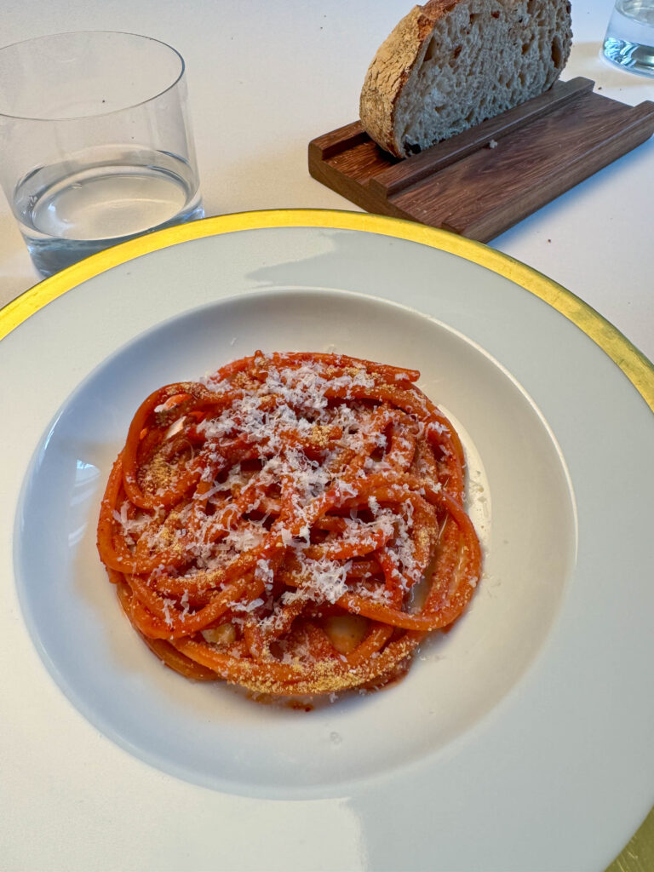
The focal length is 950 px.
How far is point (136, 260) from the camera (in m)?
0.362
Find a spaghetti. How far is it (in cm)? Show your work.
Location: (289, 524)
Edge pixels: (98, 535), (464, 513)
Apparent size = √((464 - 98)² + (535 - 513)²) = 367 px
Real size ≈ 12.2 cm
Distance from the camera = focal length × real size / apparent size = 950 × 12.2 / 367 = 31.6 cm
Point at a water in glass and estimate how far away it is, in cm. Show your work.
Location: (101, 202)
Edge pixels: (20, 224), (195, 177)
Apparent size = √((195 - 20)² + (224 - 177)²) = 181 px
Real size ≈ 7.9 cm
Distance from the camera = focal length × real size / apparent size = 950 × 7.9 / 181 = 41.5 cm
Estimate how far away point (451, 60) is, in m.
0.434
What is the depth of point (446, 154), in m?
0.440
